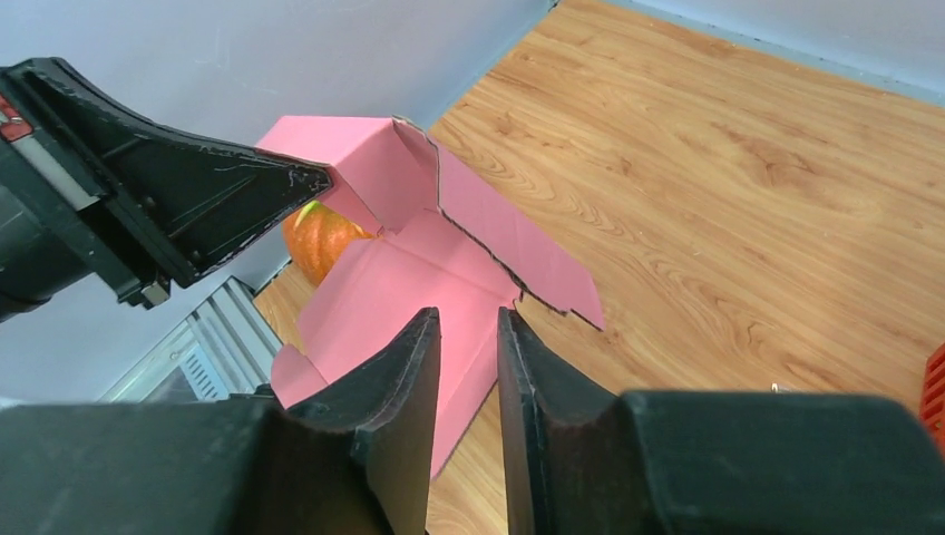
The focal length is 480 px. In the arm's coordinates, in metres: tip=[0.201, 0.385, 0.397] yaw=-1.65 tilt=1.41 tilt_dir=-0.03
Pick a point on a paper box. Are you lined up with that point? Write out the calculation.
Paper box: pixel (460, 253)
Spot straight below the gripper: (480, 359)
Gap right in the picture ≈ -0.012 m
Gap up in the picture ≈ 0.055 m
Picture right, in the arm's axes = (cos(yaw), sin(yaw)) = (cos(-1.65), sin(-1.65)) = (-0.079, -0.997)
Picture up, in the arm's axes = (-sin(yaw), cos(yaw)) = (0.997, -0.079)
Move = gap right × picture right + gap up × picture up = -0.012 × (-0.079, -0.997) + 0.055 × (0.997, -0.079) = (0.056, 0.008) m
Target = tip + move = (0.201, 0.385) + (0.056, 0.008) = (0.257, 0.393) m
Distance to move = √(0.056² + 0.008²) = 0.057 m
Lined up (within 0.02 m)? 0.057 ≥ 0.02, so no
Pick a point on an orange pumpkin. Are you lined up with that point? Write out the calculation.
Orange pumpkin: pixel (320, 233)
Spot straight below the gripper: (480, 359)
Gap right in the picture ≈ -0.237 m
Gap up in the picture ≈ 0.235 m
Picture right, in the arm's axes = (cos(yaw), sin(yaw)) = (cos(-1.65), sin(-1.65)) = (-0.079, -0.997)
Picture up, in the arm's axes = (-sin(yaw), cos(yaw)) = (0.997, -0.079)
Move = gap right × picture right + gap up × picture up = -0.237 × (-0.079, -0.997) + 0.235 × (0.997, -0.079) = (0.253, 0.218) m
Target = tip + move = (0.201, 0.385) + (0.253, 0.218) = (0.454, 0.603) m
Distance to move = √(0.253² + 0.218²) = 0.334 m
Lined up (within 0.02 m)? 0.334 ≥ 0.02, so no
